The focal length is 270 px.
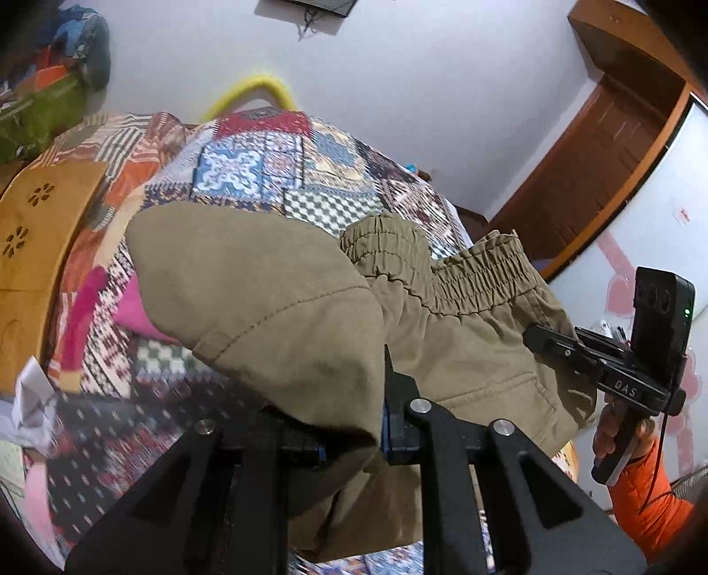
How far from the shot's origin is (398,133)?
147.0 cm

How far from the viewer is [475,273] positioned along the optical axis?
227mm

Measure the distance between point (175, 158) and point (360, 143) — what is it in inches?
19.84

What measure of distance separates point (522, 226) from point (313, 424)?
94.63 inches

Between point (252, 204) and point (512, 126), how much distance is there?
202.2cm

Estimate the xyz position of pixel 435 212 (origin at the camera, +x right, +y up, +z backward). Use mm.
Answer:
(192, 174, -619)

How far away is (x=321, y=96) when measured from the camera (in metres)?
1.157

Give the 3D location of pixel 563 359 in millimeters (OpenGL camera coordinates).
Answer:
(161, -58, -159)

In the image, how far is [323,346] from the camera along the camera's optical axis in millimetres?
79

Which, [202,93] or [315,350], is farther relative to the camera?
[202,93]

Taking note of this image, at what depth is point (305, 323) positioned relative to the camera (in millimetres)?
81

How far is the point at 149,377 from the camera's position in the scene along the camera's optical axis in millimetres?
214

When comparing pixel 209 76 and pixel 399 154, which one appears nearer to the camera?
pixel 209 76

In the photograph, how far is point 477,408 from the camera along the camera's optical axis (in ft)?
0.495

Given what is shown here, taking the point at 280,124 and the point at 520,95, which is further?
the point at 520,95

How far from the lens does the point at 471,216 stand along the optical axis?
2.301 m

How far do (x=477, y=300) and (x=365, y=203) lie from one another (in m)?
0.398
